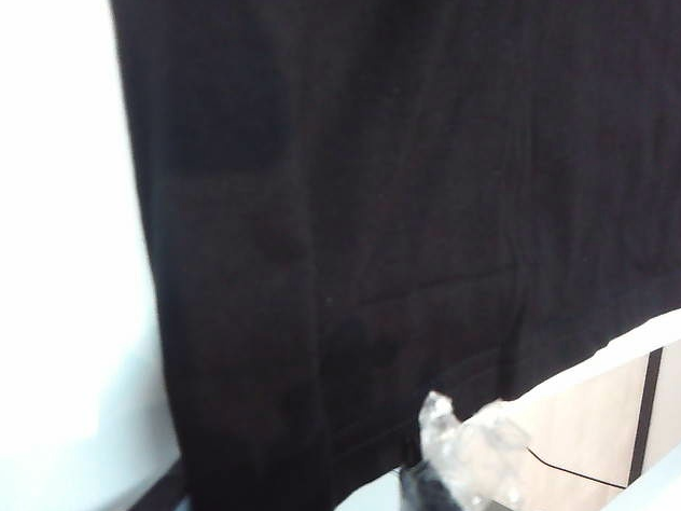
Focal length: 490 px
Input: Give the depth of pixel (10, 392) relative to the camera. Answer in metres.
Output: 0.080
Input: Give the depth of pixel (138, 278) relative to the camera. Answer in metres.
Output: 0.088
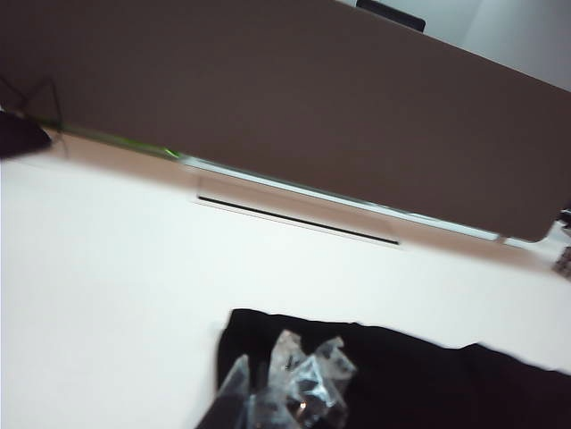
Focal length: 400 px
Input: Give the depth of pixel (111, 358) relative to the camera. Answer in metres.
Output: 0.338
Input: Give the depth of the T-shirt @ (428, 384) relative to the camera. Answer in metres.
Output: 0.415
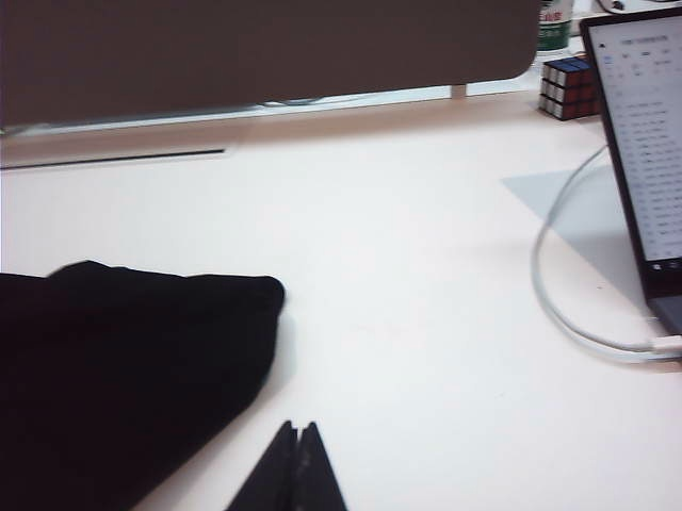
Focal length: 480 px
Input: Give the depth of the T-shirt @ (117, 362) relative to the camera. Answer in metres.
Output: 0.316
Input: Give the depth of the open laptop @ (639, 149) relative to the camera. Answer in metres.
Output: 0.347
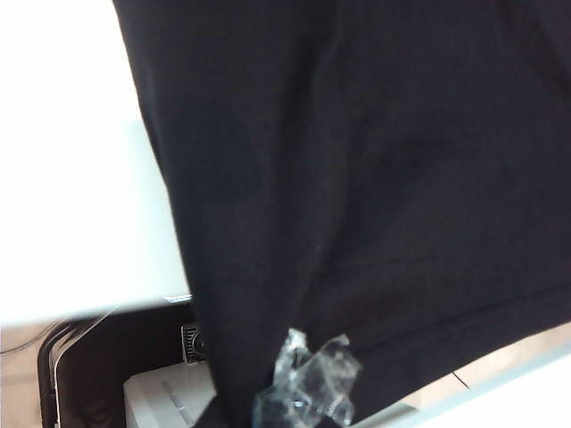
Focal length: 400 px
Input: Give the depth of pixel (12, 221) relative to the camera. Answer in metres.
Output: 0.166
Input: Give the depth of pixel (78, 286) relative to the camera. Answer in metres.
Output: 0.180
